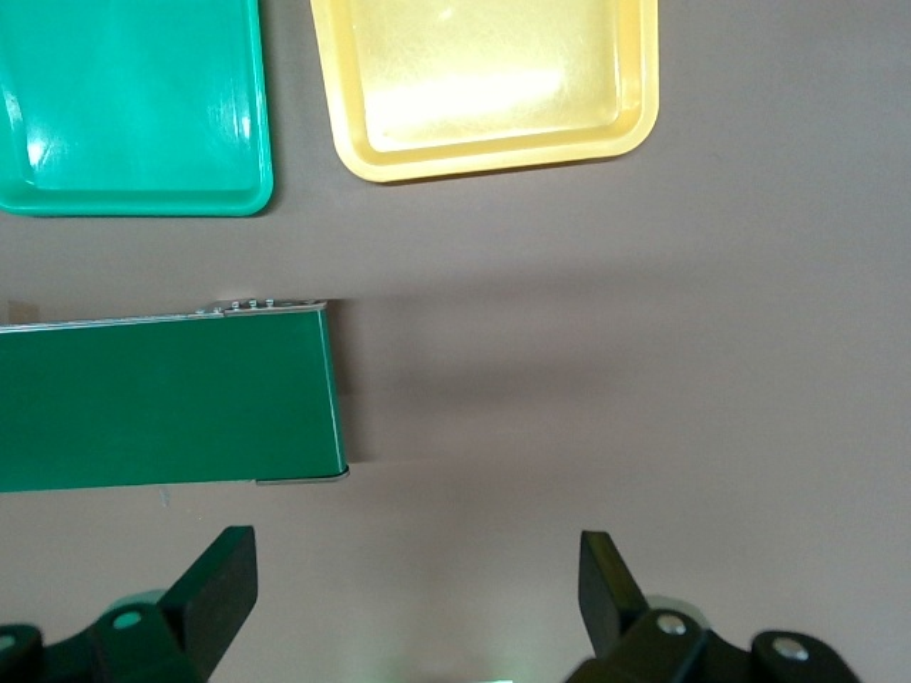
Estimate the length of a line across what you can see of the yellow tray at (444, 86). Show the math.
Actual size ~ 26.6 cm
Edges: (326, 91), (656, 91)
Size in the image = 656 - 326 = 330 px
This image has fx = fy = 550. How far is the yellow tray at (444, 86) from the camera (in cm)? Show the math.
Distance from the camera = focal length * actual size / size in the image = 550 * 26.6 / 330 = 44.3 cm
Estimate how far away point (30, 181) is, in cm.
48.9
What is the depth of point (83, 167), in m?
0.486
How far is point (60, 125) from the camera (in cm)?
47.6
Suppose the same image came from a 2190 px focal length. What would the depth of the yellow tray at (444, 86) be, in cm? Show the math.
Distance from the camera = focal length * actual size / size in the image = 2190 * 26.6 / 330 = 176.5 cm
